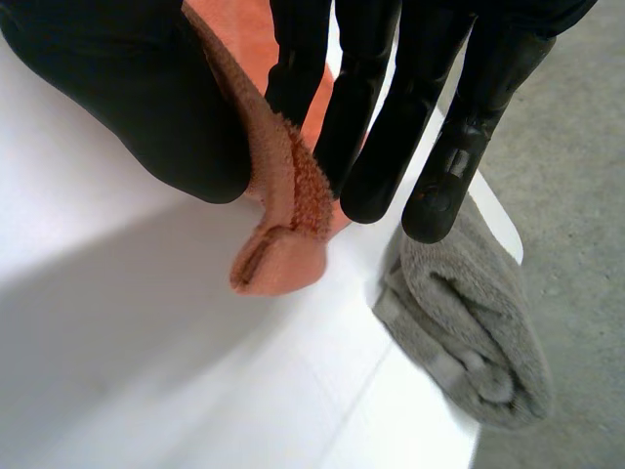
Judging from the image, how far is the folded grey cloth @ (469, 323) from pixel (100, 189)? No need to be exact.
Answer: 28 cm
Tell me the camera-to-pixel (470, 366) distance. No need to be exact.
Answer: 32 cm
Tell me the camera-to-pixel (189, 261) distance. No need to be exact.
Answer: 24 cm
